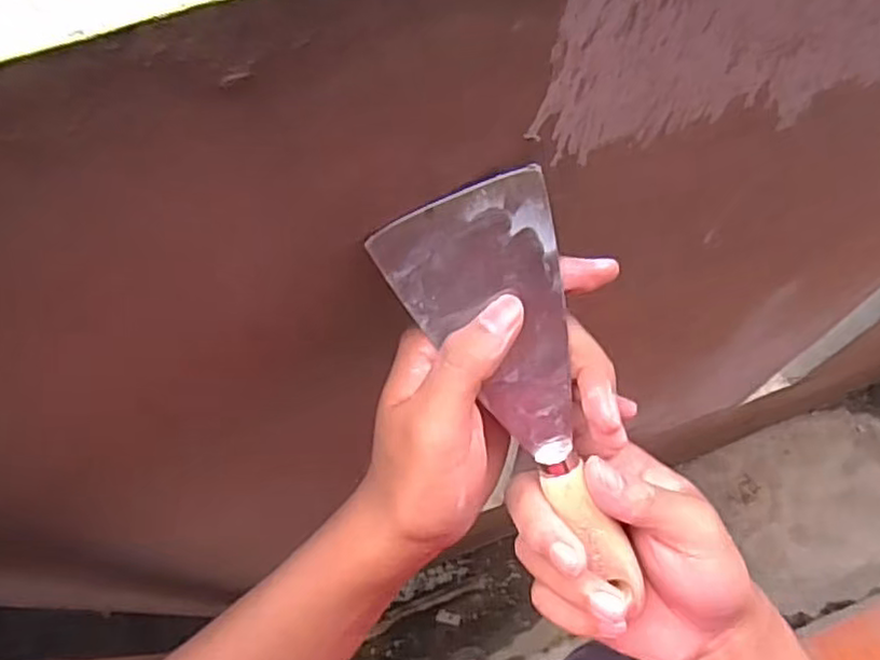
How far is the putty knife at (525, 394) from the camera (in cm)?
29.8
